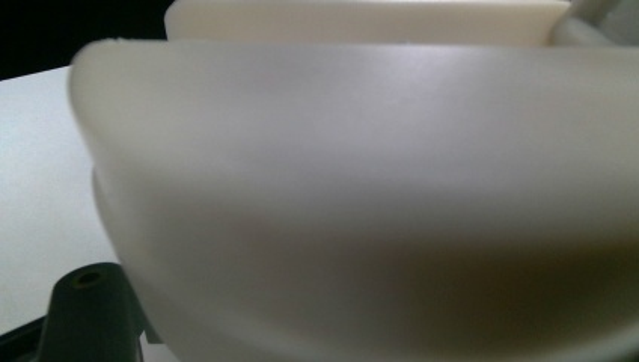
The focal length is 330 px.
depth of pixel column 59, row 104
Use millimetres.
In this image, the depth of pixel column 59, row 104 is roughly 283 millimetres.
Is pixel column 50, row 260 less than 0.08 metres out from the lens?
No
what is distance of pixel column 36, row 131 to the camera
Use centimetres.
Pixel column 36, row 131 has a depth from the camera of 24.5 centimetres.
